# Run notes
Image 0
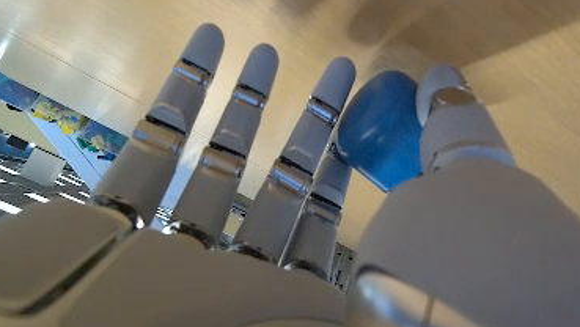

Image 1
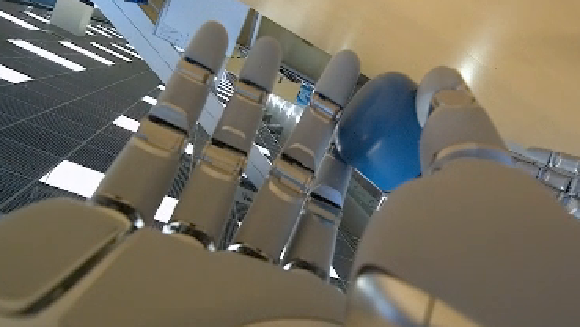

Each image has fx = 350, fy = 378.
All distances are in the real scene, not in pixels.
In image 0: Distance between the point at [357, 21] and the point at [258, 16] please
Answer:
Roughly 6.2 centimeters.
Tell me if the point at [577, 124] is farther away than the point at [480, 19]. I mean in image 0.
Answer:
Yes.
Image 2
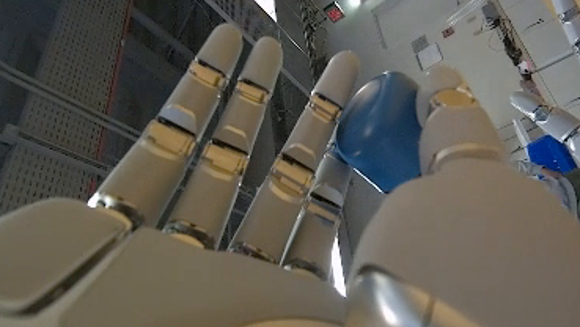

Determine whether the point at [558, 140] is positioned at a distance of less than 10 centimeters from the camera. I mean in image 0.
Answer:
No.
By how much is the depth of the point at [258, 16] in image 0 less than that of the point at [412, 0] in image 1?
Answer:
39.0 centimeters.
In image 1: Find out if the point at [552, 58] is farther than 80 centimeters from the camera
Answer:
No.
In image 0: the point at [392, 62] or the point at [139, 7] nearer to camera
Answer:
The point at [392, 62].
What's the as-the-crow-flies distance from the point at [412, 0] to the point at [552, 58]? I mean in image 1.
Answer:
Roughly 23.0 centimeters.
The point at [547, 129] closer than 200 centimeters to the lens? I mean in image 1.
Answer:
Yes.
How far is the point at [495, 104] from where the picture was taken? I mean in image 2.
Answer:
Roughly 387.0 centimeters.
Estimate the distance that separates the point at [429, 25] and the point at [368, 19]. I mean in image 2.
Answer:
Roughly 85.9 centimeters.
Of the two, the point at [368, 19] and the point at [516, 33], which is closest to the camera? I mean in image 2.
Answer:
The point at [516, 33].
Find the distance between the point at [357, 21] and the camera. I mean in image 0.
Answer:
Roughly 16.2 centimeters.
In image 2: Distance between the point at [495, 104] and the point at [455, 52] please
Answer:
Roughly 78.1 centimeters.
